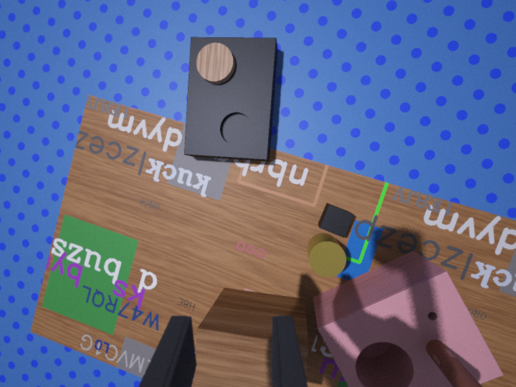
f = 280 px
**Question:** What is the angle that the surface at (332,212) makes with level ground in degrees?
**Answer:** 0

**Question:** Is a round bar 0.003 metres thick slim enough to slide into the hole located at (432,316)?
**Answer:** Yes.

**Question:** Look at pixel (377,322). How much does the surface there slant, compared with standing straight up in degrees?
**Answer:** 90

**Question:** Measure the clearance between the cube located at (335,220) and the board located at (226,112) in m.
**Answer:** 0.062

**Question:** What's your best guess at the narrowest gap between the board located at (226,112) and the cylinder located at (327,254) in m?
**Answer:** 0.077

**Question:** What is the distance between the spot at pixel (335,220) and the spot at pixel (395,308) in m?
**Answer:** 0.073

